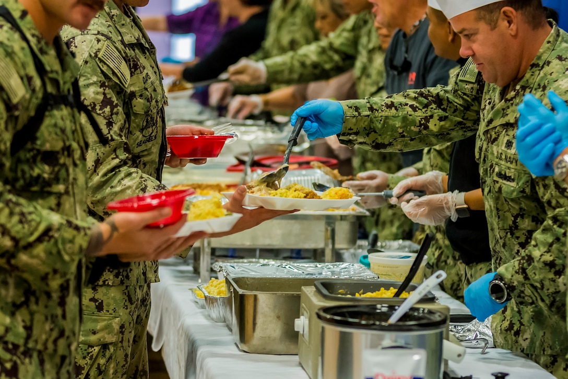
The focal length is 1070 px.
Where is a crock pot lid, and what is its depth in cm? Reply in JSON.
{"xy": [381, 317], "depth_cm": 199.7}
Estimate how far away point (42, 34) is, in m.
1.848
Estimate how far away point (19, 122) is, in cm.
178.1
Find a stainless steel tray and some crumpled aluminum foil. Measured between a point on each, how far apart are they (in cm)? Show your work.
Stainless steel tray: pixel (266, 313), depth ≈ 222.1 cm
Crumpled aluminum foil: pixel (296, 270), depth ≈ 251.4 cm
Difference in the image plane ≈ 9.4 cm
Depth difference = 251.4 - 222.1 = 29.3 cm
Straight-line distance = √(difference in the image plane² + depth difference²) = √(9.4² + 29.3²) = 30.8 cm
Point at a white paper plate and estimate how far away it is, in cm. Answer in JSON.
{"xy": [295, 203], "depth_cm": 233.3}
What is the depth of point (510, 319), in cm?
234.4
